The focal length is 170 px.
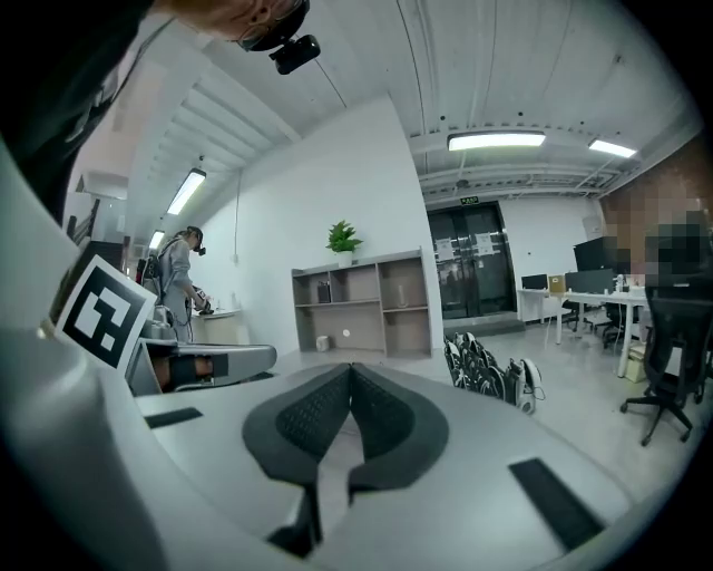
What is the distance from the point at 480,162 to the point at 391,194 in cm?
231.7

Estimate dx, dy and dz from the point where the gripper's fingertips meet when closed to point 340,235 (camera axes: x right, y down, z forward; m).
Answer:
(-0.080, -0.331, 0.860)

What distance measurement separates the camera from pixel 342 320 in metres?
1.15

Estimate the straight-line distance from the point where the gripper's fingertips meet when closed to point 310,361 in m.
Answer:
0.96

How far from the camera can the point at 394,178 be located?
3.343 ft

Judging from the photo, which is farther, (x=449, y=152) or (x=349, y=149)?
(x=449, y=152)

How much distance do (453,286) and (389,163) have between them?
3.00 metres

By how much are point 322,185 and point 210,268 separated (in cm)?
205.7

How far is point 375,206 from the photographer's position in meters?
1.07

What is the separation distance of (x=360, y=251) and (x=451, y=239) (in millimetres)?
3036

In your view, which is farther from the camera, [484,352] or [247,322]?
[247,322]

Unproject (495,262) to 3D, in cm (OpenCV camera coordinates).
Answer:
(289.8, -42.5, 289.4)

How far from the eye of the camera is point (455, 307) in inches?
126.41

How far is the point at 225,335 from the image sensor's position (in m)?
1.24

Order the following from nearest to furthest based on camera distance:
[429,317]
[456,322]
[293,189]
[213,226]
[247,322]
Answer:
[429,317]
[293,189]
[247,322]
[213,226]
[456,322]

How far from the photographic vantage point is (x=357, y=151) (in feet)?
3.68

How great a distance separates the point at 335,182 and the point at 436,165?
6.244 ft

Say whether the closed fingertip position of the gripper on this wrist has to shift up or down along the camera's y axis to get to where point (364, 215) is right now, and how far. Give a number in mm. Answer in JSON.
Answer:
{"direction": "up", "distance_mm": 510}

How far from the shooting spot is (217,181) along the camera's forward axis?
1.84 metres

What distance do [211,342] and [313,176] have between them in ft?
5.48

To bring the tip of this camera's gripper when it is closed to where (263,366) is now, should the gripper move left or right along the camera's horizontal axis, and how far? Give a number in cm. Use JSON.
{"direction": "left", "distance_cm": 8.3}

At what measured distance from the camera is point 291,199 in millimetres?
1361

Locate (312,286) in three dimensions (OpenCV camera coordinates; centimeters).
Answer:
(-31.8, 2.2, 123.2)

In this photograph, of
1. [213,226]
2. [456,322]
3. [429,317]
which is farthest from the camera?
[456,322]

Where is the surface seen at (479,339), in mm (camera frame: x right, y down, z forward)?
(2222, 1009, 2533)

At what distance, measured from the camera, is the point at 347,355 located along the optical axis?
1.00 metres

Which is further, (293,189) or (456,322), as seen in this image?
(456,322)
